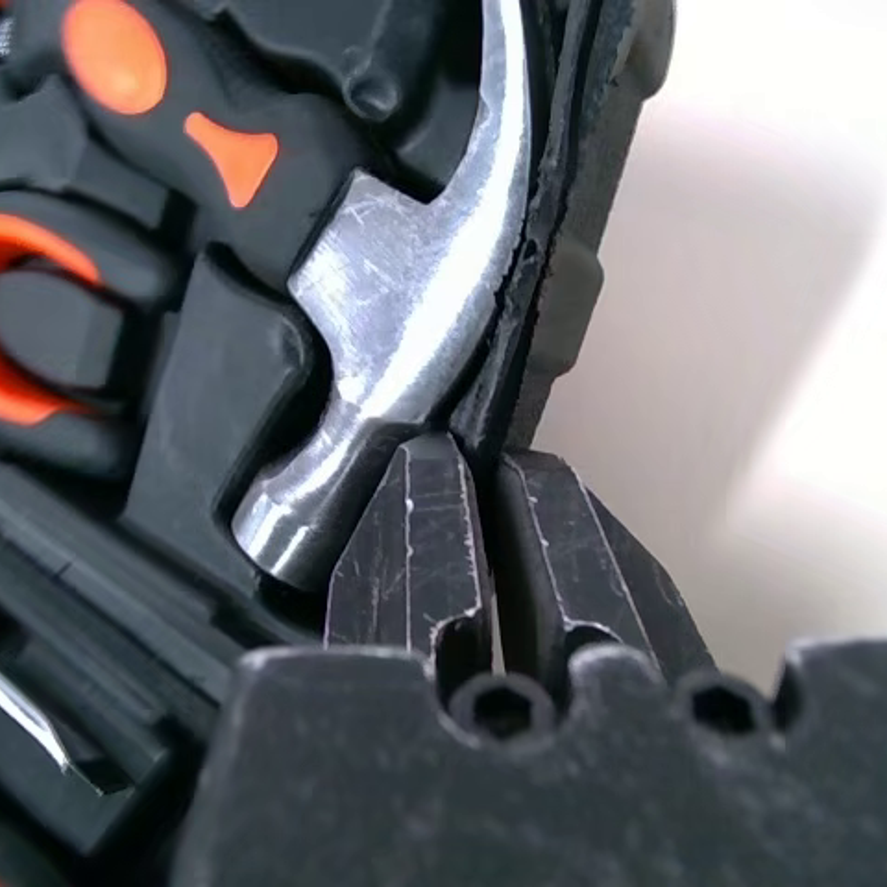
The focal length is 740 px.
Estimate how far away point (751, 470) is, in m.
0.149
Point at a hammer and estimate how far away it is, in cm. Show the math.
Location: (400, 278)
Opposite edges: (240, 546), (527, 82)
Span in the image = √((527 - 240)² + (546 - 82)²) = 546 px
True span ≈ 7.0 cm
Depth = focal length × true span / span in the image = 740 × 7.0 / 546 = 9.5 cm
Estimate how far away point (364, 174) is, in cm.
9.8
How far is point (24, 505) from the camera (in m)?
0.114
